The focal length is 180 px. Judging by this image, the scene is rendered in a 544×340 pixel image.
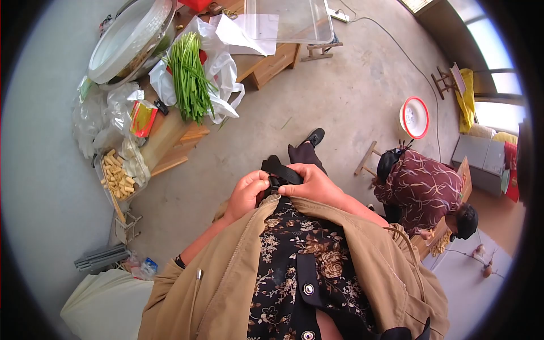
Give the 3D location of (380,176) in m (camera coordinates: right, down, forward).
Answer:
(0.718, 0.085, 0.908)

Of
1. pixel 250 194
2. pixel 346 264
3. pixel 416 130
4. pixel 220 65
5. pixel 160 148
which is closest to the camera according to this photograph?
pixel 346 264

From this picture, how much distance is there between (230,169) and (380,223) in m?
1.16

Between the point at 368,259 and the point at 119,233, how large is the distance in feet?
6.89

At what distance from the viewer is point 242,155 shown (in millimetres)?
1295

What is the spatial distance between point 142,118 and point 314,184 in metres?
0.59

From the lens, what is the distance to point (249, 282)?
0.461 feet

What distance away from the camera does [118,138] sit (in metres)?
0.56

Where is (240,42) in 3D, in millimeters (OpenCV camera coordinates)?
(-71, -358, 422)

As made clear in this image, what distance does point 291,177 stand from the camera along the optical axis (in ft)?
1.05

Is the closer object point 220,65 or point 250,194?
point 250,194

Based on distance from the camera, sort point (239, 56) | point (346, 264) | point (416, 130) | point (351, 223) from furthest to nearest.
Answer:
1. point (416, 130)
2. point (239, 56)
3. point (351, 223)
4. point (346, 264)

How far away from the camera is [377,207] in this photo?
50.38 inches

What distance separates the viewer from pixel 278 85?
3.923 feet

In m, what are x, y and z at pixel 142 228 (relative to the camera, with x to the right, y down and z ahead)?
(-1.453, 0.778, 1.598)

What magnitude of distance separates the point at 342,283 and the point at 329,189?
0.18 m

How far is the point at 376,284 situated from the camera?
0.12 metres

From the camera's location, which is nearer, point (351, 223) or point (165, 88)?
point (351, 223)

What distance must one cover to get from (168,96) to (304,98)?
952 mm

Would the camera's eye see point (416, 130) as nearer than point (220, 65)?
No

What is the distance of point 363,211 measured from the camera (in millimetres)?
293

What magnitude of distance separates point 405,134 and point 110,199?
2.15m

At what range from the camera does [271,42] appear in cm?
47.0
